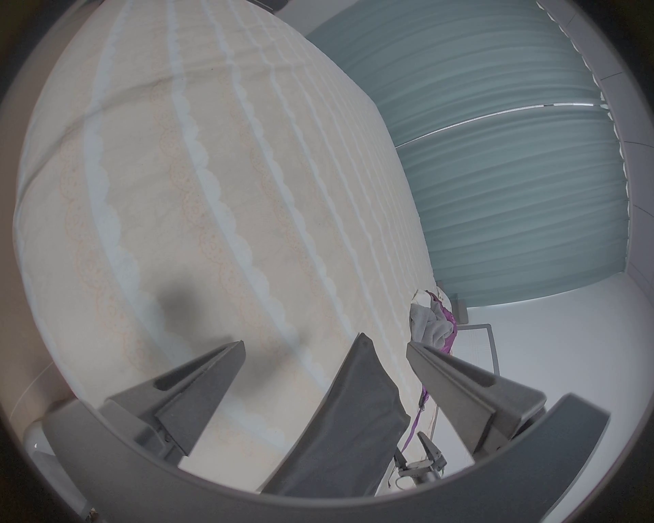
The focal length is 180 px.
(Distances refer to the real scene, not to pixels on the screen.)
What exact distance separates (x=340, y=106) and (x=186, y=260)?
1.636 feet

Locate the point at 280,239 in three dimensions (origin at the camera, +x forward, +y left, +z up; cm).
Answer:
(16.6, 4.4, 2.2)

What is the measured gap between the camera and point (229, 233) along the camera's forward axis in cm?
12.6

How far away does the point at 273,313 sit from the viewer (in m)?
0.146

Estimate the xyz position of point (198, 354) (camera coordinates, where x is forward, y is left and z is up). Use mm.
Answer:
(91, 84, -61)

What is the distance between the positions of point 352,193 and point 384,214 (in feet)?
0.529

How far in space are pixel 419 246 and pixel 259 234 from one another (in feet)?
2.865

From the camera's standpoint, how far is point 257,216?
149 millimetres

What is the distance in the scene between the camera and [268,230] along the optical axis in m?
0.157

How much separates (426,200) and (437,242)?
0.404 meters

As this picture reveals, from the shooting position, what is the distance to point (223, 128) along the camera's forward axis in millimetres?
126

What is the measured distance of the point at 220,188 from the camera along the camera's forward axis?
4.82 inches

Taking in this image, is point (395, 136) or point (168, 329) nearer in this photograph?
point (168, 329)

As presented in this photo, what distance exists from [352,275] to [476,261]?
5.631 feet

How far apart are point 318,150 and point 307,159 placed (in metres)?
0.046

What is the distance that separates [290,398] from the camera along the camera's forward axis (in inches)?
5.44

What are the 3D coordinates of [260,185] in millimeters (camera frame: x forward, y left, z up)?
(155, 64, 73)

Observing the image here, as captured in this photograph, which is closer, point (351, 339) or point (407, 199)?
point (351, 339)

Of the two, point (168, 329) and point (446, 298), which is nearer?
point (168, 329)

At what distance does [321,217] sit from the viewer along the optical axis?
0.725 ft

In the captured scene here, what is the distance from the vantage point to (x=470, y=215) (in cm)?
121.0

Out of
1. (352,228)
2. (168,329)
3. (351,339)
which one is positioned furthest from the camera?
(352,228)

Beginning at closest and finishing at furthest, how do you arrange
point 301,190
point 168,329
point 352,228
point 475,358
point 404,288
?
point 168,329 → point 301,190 → point 352,228 → point 404,288 → point 475,358
